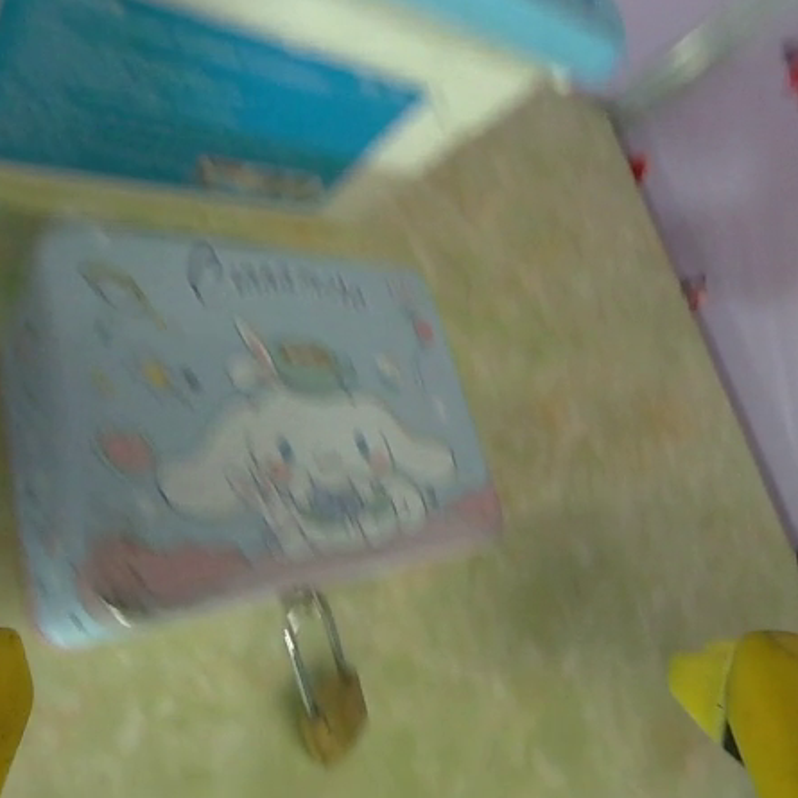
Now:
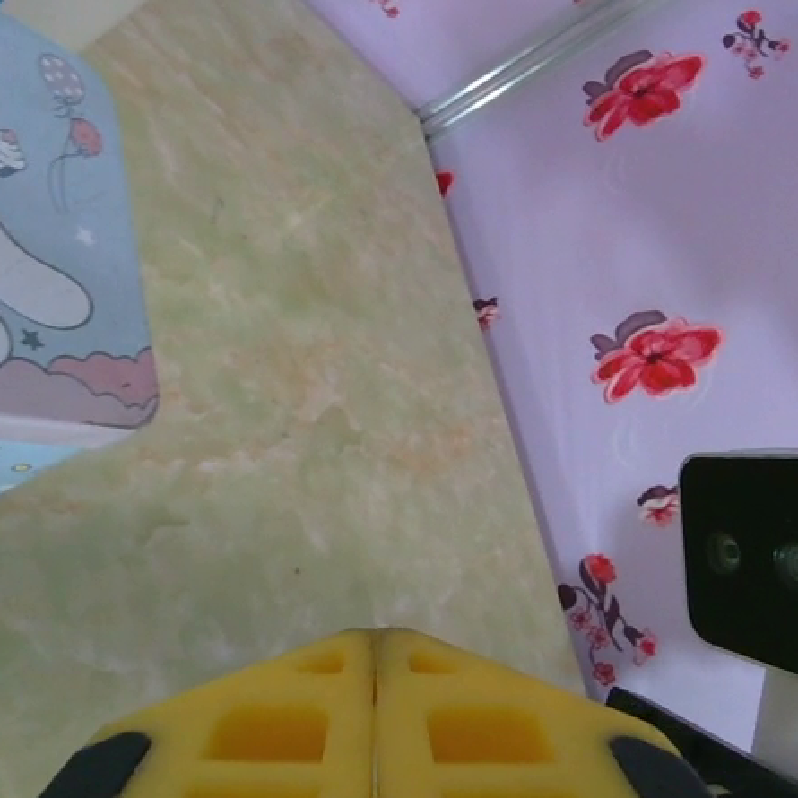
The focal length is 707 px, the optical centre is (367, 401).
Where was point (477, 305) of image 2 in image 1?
[686, 291]
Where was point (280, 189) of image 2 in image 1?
[508, 251]
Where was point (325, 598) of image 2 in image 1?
[598, 603]
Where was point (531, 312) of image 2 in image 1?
[743, 290]
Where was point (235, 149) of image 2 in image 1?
[469, 230]
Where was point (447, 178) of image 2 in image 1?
[641, 166]
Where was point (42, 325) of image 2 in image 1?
[434, 485]
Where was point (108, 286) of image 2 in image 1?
[459, 440]
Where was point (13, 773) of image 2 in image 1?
[433, 750]
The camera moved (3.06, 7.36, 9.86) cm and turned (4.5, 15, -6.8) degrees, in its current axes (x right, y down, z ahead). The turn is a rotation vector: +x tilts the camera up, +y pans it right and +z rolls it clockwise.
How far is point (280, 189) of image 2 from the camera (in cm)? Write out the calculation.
Match in image 1: (508, 251)
Lens distortion: small
With the camera's turn undone = (508, 251) rotated by (-4.5, -15, 6.8) degrees = (334, 317)
Parallax in y = 317 − 189 = 128 px
Pixels from centre = 317 − 401 = -84 px
Depth = (focal length × move down − pixels from centre × move ahead) / parallax = (707 × 7.36 − (-84) × 9.86) / 128 = (5203.52 − (-828.24)) / 128 = 6031.76 / 128 = 47.1 cm
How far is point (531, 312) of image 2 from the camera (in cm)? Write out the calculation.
Match in image 1: (743, 290)
Lens distortion: small
With the camera's turn undone = (743, 290) rotated by (-4.5, -15, 6.8) degrees = (535, 385)
Parallax in y = 385 − 312 = 73 px
Pixels from centre = 385 − 401 = -16 px
Depth = (focal length × move down − pixels from centre × move ahead) / parallax = (707 × 7.36 − (-16) × 9.86) / 73 = (5203.52 − (-157.76)) / 73 = 5361.28 / 73 = 73.4 cm
